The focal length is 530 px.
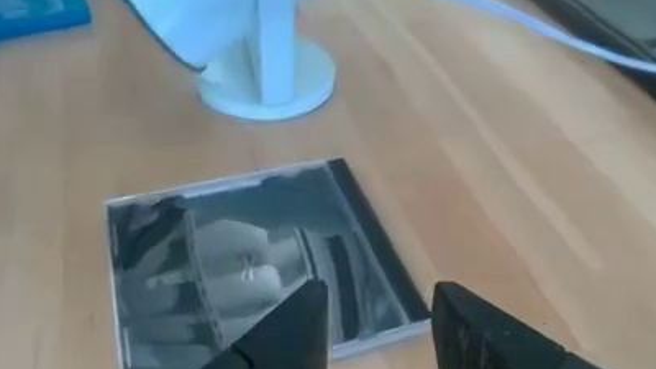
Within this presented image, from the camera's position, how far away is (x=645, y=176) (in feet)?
1.16

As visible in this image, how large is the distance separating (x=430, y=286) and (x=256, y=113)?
17.5 cm

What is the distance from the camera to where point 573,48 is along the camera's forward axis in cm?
48.5

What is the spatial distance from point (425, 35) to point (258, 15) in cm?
21.6

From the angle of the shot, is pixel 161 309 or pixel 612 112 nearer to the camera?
pixel 161 309

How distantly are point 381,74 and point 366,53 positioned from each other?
1.38 inches

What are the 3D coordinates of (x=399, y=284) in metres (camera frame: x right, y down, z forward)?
(0.037, 0.052, 0.273)

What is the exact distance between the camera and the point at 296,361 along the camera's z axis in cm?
7.2

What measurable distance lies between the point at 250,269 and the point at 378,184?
4.03 inches

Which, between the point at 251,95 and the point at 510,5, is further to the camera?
the point at 510,5

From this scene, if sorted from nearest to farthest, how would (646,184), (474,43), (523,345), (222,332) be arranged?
(523,345), (222,332), (646,184), (474,43)

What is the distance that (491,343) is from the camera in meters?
0.08

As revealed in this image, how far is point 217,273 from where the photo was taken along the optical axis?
0.27 metres

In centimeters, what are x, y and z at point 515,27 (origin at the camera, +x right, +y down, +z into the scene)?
(17.6, -14.7, 51.1)

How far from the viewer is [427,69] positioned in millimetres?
447

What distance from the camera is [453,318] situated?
0.305 ft

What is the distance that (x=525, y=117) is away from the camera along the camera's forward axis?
0.40 metres

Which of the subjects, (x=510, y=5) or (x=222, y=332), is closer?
(x=222, y=332)

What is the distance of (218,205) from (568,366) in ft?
0.86

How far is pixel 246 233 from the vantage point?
297 millimetres

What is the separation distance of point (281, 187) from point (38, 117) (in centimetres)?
18.6

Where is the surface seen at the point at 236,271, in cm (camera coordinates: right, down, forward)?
(-4.7, 4.5, 27.5)

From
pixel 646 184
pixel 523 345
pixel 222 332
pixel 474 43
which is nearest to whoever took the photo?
pixel 523 345
